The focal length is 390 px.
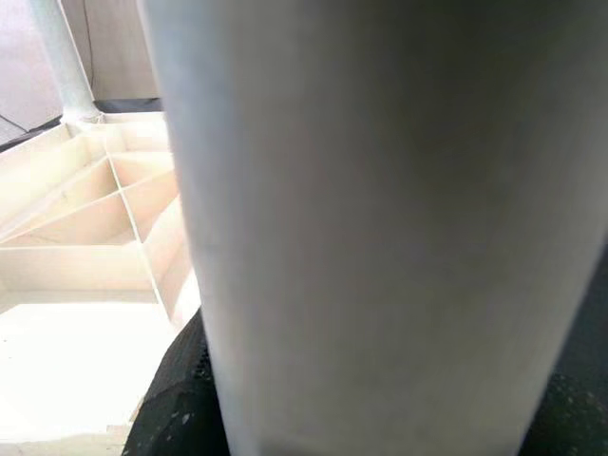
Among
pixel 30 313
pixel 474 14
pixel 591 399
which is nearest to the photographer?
pixel 474 14

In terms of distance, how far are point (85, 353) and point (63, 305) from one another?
48 millimetres

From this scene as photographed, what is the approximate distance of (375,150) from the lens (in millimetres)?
41

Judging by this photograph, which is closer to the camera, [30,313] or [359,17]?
[359,17]

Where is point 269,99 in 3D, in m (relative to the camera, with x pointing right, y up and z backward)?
(-0.004, 0.013, -0.041)

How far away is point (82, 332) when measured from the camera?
210 mm

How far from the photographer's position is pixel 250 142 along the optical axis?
0.142 ft

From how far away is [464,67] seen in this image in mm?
37

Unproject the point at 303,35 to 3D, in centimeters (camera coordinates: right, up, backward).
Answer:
(0.0, 1.9, -3.8)

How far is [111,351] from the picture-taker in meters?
0.198

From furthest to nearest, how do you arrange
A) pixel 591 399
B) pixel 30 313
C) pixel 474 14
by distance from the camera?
pixel 30 313 > pixel 591 399 > pixel 474 14

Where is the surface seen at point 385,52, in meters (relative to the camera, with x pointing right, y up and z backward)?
(0.008, 0.017, -0.037)

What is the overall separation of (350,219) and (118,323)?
20.7 cm

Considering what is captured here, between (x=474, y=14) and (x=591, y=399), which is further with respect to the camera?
(x=591, y=399)

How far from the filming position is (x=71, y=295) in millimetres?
236

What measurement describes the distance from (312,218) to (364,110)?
14 millimetres

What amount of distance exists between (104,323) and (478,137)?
22.6 cm

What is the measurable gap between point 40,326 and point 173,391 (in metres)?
0.205

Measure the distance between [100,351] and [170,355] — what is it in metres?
0.160

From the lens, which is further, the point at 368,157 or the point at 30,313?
the point at 30,313

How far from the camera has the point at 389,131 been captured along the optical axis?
40mm

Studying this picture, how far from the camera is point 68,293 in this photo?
23.8 centimetres

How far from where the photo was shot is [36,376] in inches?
7.47
